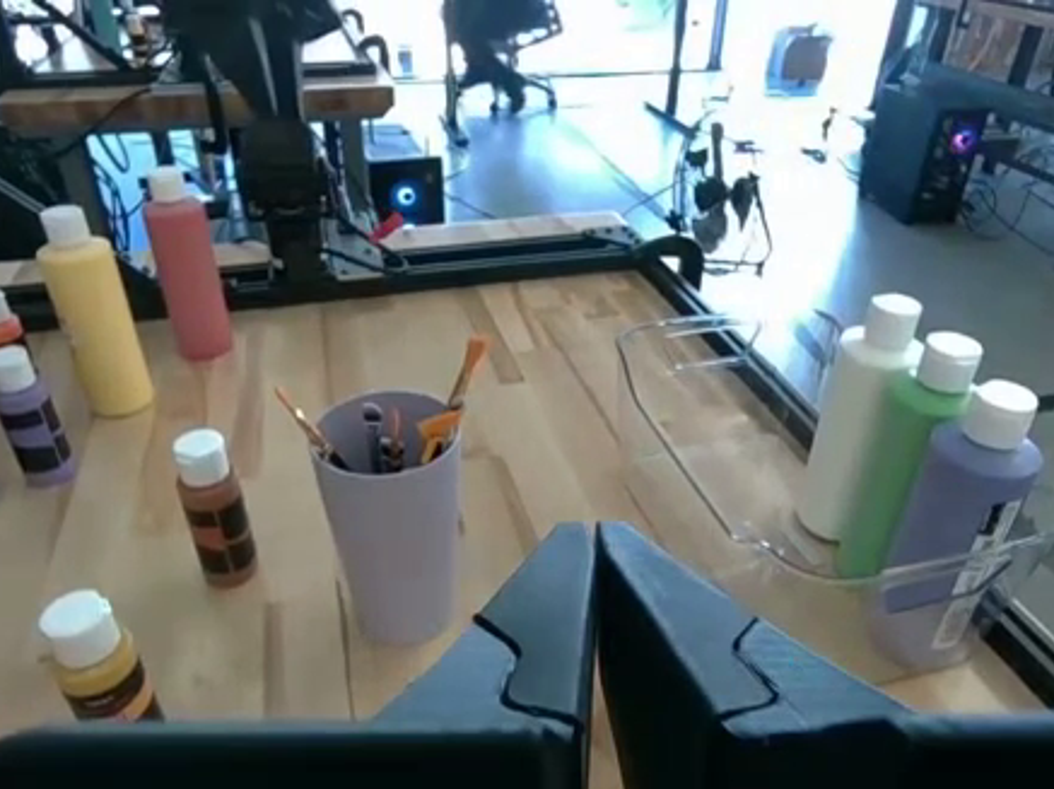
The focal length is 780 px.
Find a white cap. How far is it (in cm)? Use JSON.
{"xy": [80, 626], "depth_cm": 32.7}
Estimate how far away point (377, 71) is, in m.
1.704
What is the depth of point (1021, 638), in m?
0.441
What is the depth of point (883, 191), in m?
3.333
